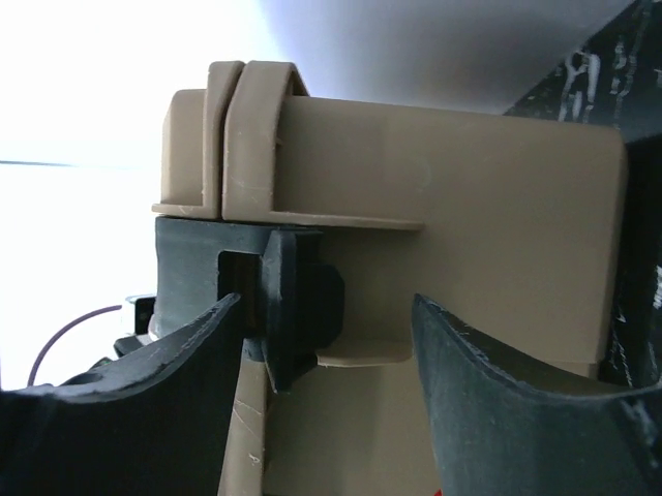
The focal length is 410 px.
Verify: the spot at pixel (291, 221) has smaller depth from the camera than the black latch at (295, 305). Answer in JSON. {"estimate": false}
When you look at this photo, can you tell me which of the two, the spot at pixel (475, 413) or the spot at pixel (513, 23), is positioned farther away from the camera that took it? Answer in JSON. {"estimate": "spot at pixel (513, 23)"}
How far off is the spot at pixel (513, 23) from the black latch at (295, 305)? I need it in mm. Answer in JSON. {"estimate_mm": 198}
